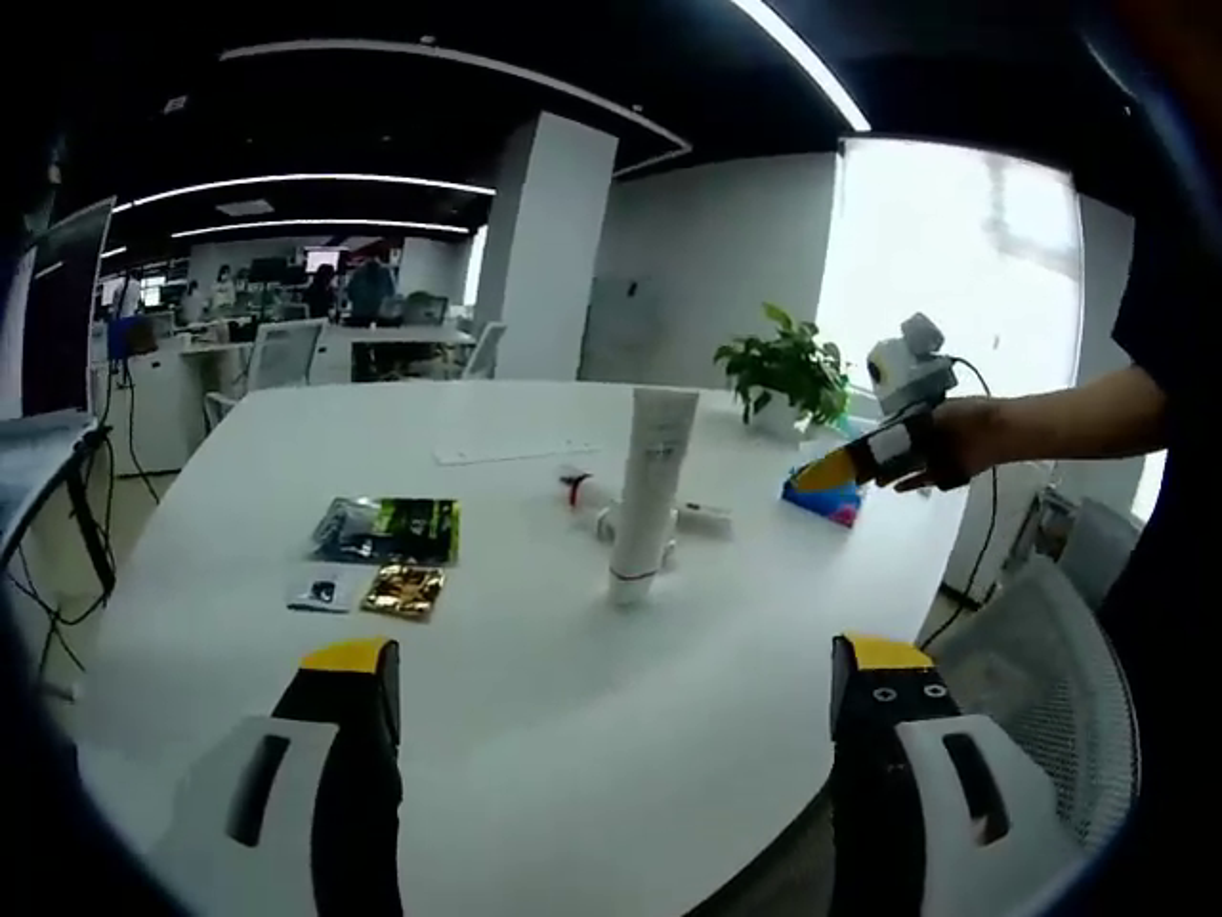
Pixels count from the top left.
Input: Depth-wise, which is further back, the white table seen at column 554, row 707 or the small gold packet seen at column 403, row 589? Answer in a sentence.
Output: Comparing the white table seen at column 554, row 707 with the small gold packet seen at column 403, row 589, the object at greater depth is the small gold packet.
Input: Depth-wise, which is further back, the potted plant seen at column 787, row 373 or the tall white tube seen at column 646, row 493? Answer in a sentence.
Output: Comparing the potted plant seen at column 787, row 373 with the tall white tube seen at column 646, row 493, the object at greater depth is the potted plant.
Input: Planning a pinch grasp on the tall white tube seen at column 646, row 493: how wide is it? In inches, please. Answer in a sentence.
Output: The real-world width of the tall white tube seen at column 646, row 493 is close to 1.5 inches.
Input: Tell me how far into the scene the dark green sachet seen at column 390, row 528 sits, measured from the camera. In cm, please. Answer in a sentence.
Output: The dark green sachet seen at column 390, row 528 has a depth from the camera of 36.6 centimetres.
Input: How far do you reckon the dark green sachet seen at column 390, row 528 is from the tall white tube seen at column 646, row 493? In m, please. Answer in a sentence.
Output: The real-world distance between the dark green sachet seen at column 390, row 528 and the tall white tube seen at column 646, row 493 is approximately 0.269 metres.
